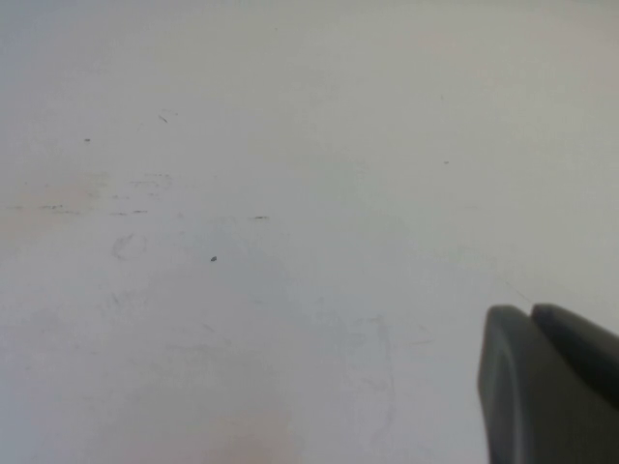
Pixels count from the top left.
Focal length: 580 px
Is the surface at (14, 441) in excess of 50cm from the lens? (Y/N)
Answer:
N
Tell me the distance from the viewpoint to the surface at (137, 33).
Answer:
58.3cm or so.
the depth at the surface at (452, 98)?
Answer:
Roughly 48.8cm from the viewpoint.
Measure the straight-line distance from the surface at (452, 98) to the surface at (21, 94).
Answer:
roughly 36.5cm
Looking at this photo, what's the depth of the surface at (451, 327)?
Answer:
Maybe 30.3cm.
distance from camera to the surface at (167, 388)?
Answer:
Around 27.6cm.
